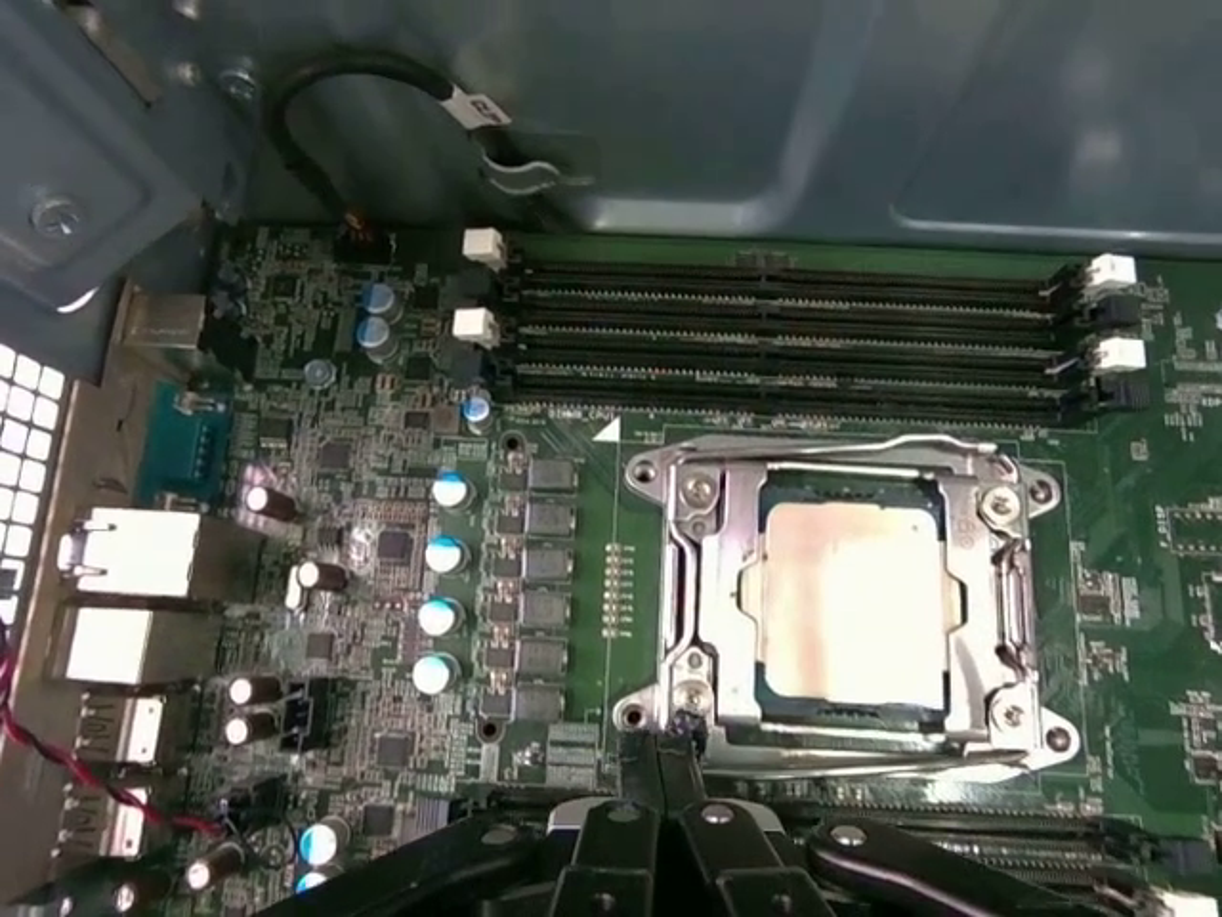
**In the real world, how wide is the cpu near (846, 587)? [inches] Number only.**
1.9

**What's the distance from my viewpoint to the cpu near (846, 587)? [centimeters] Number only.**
16.9

